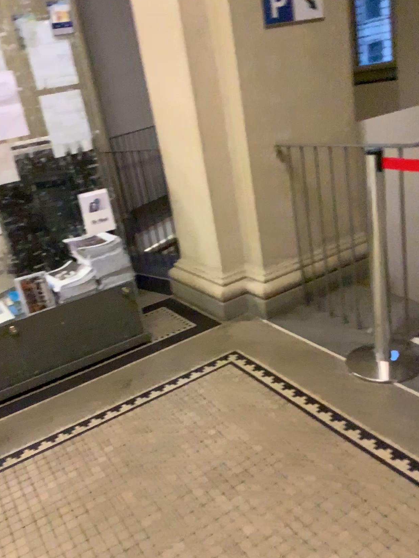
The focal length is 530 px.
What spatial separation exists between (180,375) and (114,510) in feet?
3.08

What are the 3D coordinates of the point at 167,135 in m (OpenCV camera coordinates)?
(-0.25, -0.87, 3.24)

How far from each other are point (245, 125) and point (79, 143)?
0.92m

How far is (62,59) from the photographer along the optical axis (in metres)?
2.61

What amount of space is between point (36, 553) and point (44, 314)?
4.43 feet

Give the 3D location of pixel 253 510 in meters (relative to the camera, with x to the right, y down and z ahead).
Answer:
(0.15, 0.80, 1.82)

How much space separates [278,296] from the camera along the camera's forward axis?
3.32 metres

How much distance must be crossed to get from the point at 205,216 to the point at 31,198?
40.6 inches

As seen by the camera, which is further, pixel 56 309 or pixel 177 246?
pixel 177 246

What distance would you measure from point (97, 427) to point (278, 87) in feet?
6.85

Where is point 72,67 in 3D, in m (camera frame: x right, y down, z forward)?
(-0.69, -1.06, 2.65)

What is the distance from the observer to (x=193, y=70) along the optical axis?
9.71ft

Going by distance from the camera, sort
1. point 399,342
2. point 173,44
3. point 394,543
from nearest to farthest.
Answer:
point 394,543 → point 399,342 → point 173,44

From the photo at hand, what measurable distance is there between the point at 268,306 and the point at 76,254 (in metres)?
1.20

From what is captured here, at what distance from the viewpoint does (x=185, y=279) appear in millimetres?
3619

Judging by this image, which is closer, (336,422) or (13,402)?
(336,422)

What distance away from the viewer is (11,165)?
2613 millimetres

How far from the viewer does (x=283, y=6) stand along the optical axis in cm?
292

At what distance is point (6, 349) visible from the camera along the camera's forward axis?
9.21 ft

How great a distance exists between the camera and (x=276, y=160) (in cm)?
313

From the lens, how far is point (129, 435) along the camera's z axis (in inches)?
92.7

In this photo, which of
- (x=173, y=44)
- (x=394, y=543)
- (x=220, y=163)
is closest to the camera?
(x=394, y=543)

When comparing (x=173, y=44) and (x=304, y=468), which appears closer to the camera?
(x=304, y=468)
